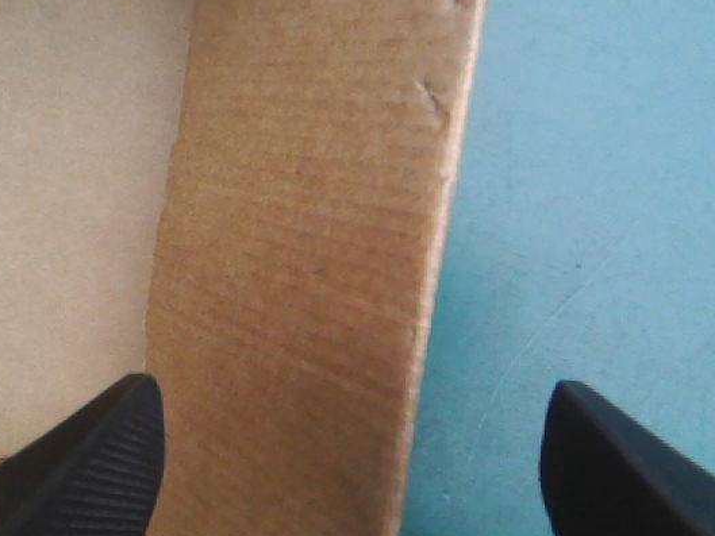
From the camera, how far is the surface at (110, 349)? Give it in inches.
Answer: Roughly 9 in.
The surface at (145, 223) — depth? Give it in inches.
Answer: Roughly 9 in.
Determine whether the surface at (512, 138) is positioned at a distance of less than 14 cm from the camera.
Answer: No.
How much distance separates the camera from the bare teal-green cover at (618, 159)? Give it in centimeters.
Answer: Roughly 23 cm.
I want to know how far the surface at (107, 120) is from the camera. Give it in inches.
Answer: Roughly 9 in.
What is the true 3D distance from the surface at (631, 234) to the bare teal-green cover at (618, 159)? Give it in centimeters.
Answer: Roughly 3 cm.
